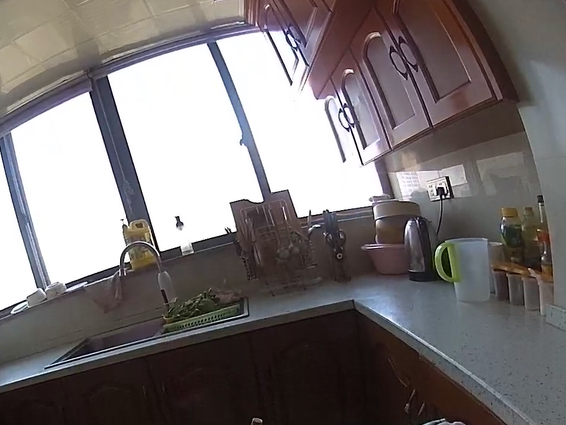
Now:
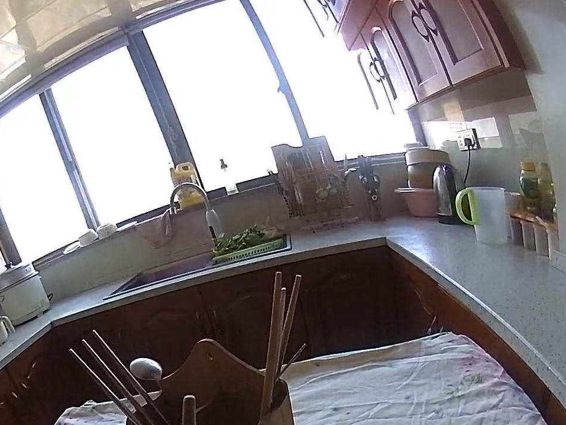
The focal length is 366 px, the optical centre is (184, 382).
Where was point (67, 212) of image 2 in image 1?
[16, 268]
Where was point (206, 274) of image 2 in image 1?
[155, 344]
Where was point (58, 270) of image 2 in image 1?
[4, 331]
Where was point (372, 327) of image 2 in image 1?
[337, 399]
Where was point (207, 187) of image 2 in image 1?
[161, 246]
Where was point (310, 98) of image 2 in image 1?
[273, 151]
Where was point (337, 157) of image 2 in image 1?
[300, 213]
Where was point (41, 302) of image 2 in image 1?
out of view
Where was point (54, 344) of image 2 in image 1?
out of view
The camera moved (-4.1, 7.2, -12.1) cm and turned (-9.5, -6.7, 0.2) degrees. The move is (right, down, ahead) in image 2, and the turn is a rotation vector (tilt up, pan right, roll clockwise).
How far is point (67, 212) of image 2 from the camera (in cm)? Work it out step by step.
In image 1: (16, 268)
Lens distortion: too large to triangulate
Depth by eye ≈ 203.8 cm
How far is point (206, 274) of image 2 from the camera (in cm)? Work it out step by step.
In image 1: (155, 344)
Lens distortion: small
Corrected for the turn = (155, 344) rotated by (9.5, 6.7, -0.2) degrees = (197, 281)
Parallax in x = 197 - 206 = -9 px, too small to triangulate
Depth by eye ≈ 128.4 cm
